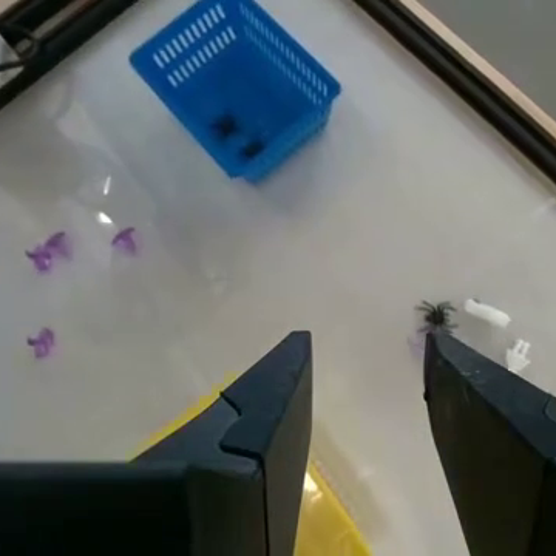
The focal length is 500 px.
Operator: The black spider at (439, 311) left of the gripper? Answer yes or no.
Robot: No
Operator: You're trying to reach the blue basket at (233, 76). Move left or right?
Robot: Left
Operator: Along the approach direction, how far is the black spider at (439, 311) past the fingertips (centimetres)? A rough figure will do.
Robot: About 27 cm
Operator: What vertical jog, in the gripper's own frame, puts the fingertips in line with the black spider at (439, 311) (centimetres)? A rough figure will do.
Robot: 11 cm down
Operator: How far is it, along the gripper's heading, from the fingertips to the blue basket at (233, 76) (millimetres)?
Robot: About 406 mm
